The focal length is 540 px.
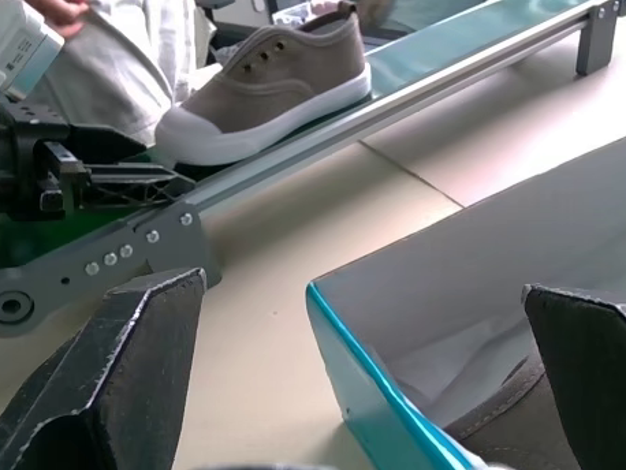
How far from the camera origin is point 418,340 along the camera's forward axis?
273 millimetres

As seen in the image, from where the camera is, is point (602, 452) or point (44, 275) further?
point (44, 275)

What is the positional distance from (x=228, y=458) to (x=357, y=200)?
242mm

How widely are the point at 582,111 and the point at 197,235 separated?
367 millimetres

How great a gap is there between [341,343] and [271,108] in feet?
0.685

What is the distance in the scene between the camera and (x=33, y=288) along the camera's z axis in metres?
0.285

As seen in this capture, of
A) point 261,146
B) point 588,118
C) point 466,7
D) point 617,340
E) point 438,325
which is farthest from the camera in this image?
point 466,7

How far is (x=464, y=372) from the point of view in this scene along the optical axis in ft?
0.868

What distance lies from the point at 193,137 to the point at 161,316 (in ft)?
0.931

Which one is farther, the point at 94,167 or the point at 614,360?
the point at 94,167

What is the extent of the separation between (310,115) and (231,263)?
12.6 cm

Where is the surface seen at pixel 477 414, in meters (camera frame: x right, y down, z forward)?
(0.055, 0.060, 0.176)

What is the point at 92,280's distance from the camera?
30.4 cm

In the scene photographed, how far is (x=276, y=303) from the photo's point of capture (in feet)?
1.215

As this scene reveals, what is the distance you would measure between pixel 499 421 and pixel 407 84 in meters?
0.287

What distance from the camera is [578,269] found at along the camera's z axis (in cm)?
29.8

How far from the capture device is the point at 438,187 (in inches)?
17.25

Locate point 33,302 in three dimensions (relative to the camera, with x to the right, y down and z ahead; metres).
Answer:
(-0.150, 0.036, 0.289)

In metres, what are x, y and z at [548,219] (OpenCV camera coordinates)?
(0.122, -0.008, 0.275)

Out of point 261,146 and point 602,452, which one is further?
point 261,146

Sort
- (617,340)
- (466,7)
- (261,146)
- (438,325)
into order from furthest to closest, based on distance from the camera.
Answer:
1. (466,7)
2. (261,146)
3. (438,325)
4. (617,340)

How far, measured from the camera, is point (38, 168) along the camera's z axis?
304 millimetres

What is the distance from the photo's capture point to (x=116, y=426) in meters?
0.061
